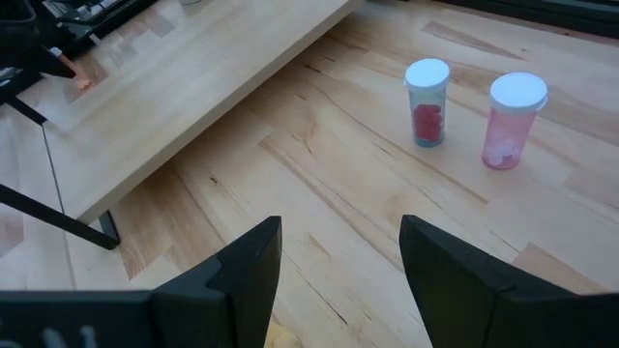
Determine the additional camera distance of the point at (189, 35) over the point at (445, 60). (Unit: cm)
9

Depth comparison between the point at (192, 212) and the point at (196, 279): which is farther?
point at (192, 212)

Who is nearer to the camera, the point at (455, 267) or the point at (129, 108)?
point at (455, 267)

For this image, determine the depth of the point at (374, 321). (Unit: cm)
19

